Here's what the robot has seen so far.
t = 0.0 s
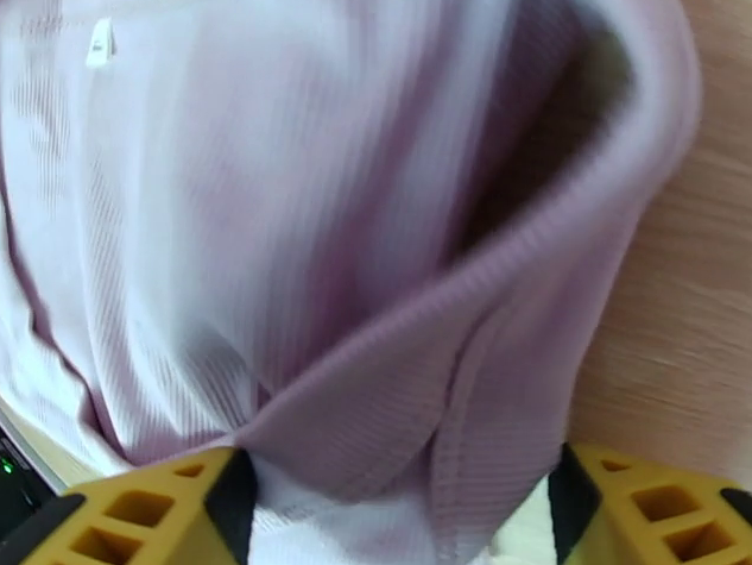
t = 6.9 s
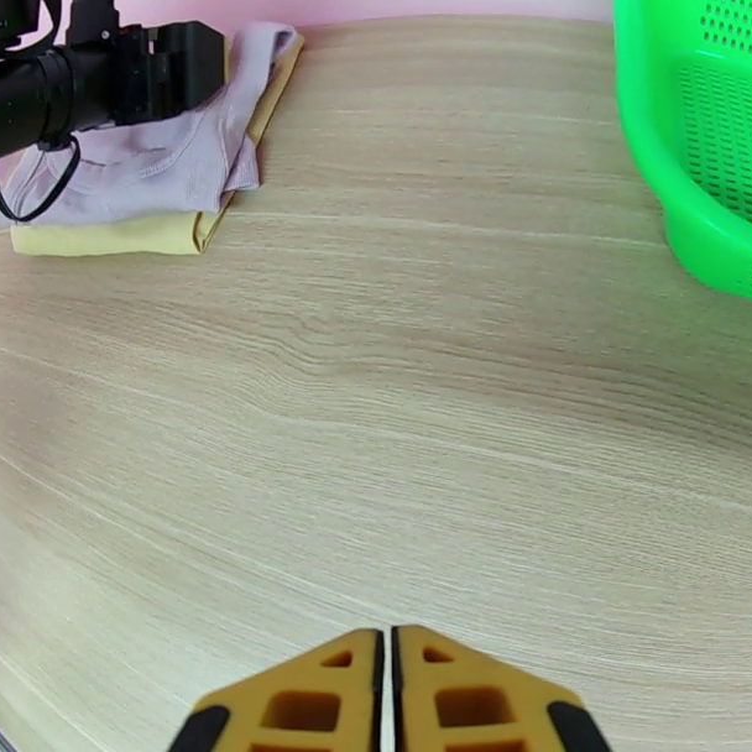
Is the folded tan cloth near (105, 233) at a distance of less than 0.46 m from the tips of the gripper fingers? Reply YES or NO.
YES
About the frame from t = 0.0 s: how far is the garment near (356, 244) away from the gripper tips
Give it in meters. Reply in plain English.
My estimate: 0.047 m.
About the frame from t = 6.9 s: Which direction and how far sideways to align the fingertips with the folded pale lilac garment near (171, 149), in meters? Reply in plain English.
For the folded pale lilac garment near (171, 149): 0.144 m left.
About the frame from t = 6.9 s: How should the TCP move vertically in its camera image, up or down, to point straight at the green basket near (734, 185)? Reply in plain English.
The gripper should go up.
